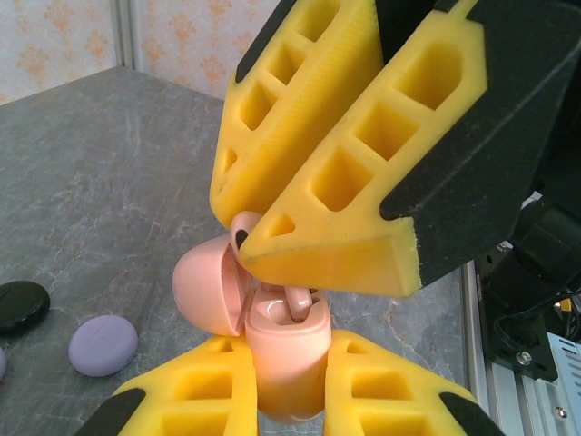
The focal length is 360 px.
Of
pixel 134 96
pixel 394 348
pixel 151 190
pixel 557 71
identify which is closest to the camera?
pixel 557 71

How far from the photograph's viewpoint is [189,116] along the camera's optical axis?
2.049 ft

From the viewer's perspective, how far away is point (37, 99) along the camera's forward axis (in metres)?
0.571

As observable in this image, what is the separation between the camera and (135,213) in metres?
0.420

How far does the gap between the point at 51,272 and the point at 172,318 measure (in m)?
0.126

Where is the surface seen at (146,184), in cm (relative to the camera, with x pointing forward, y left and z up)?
(46.4, 18.2, 4.4)

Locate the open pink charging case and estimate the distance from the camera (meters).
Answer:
(283, 338), 0.074 meters

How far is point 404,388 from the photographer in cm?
6.5

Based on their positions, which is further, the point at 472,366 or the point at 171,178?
the point at 171,178

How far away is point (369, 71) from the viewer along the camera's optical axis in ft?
0.282

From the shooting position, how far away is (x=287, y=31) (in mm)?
85

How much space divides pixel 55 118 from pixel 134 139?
4.99 inches

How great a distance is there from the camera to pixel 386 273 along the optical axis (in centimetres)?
7.1

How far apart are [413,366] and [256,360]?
0.032m

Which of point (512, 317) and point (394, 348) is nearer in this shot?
point (394, 348)

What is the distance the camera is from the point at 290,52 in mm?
86

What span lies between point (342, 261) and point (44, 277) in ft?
1.177

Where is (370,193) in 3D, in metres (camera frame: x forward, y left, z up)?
(0.062, -0.015, 0.004)
